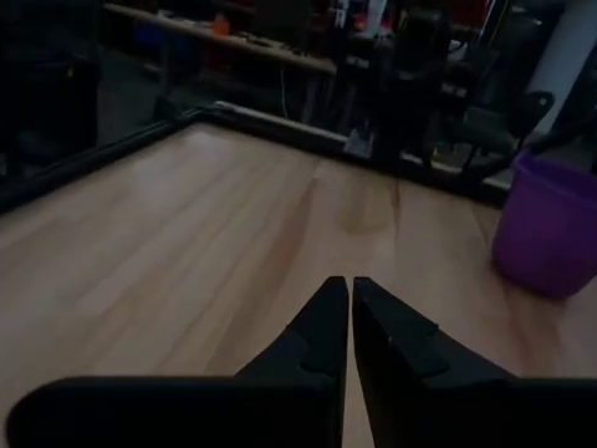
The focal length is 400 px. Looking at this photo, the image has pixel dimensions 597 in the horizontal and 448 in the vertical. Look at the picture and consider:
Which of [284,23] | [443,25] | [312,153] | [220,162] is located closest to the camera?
[443,25]

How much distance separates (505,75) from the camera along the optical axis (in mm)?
4553

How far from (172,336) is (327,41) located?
121.16 inches

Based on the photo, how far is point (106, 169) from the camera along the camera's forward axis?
52.4 cm

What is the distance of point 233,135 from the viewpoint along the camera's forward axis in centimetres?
75.4

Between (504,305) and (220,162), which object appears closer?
(504,305)

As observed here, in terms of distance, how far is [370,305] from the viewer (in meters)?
0.09

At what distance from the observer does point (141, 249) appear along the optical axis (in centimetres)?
39.2

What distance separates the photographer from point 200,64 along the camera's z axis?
12.475ft

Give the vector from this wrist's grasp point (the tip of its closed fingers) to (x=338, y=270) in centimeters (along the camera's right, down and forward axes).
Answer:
(2.9, 3.0, 32.4)

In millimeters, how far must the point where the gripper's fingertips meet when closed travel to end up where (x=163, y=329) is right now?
243

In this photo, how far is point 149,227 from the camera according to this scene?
43.0cm

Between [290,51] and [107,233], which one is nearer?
[107,233]

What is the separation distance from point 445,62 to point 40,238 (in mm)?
506

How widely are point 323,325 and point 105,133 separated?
3.17 meters

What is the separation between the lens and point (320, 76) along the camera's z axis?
121.09 inches

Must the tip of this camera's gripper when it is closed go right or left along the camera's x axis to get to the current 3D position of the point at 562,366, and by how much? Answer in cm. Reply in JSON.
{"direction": "right", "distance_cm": 23.7}

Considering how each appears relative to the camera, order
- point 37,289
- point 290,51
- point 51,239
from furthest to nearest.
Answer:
point 290,51, point 51,239, point 37,289

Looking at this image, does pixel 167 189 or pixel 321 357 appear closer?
pixel 321 357

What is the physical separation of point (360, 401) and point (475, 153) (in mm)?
2603

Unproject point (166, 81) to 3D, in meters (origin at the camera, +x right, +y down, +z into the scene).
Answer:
(-1.165, -1.253, 3.600)

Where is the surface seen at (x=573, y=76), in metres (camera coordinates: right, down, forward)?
(3.090, -1.654, 4.361)

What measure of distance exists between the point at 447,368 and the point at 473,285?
0.45 meters

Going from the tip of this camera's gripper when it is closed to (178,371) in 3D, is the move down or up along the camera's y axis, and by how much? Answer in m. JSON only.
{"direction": "down", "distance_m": 0.082}

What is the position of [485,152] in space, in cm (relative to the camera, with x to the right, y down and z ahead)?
(121.0, -46.2, 255.0)

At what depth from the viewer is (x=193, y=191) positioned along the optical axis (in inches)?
20.61

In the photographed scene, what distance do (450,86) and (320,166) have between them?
0.836 feet
